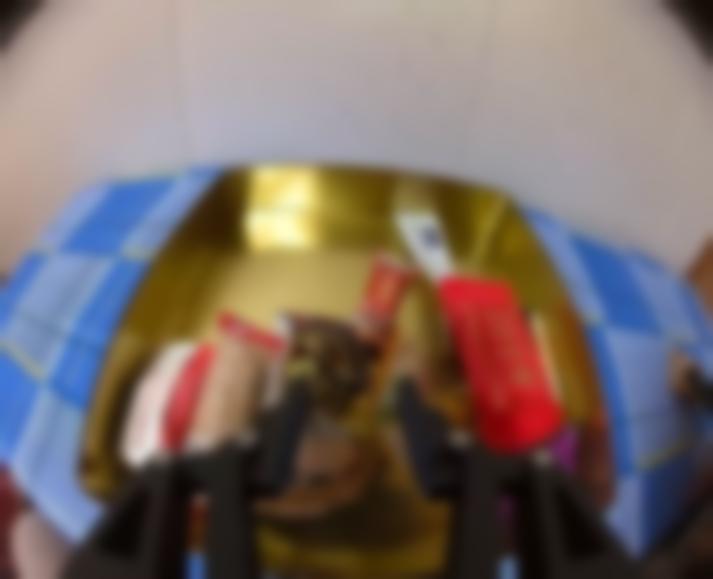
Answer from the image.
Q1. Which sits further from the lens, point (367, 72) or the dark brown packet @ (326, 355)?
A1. Point (367, 72), by depth.

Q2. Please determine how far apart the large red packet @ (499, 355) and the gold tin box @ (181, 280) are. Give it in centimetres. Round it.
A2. Looks like 21 cm.

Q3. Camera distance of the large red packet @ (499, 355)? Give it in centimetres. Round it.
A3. 14 cm, roughly.

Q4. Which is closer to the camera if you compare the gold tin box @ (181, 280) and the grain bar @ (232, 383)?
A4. Should be the grain bar.

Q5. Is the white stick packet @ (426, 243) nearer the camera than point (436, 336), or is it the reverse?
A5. The nearer one is point (436, 336).

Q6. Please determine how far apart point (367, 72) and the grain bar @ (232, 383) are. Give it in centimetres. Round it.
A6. About 34 cm apart.

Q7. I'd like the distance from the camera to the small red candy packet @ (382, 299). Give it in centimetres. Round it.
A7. Estimated at 19 cm.

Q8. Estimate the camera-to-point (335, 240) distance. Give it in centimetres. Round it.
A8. Roughly 25 cm from the viewpoint.

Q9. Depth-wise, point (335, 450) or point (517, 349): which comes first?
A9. Point (335, 450) is closest.

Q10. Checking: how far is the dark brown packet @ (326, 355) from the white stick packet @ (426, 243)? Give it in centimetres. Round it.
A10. They're about 15 cm apart.

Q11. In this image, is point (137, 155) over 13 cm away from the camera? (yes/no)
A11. yes

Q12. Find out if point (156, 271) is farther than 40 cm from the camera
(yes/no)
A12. no

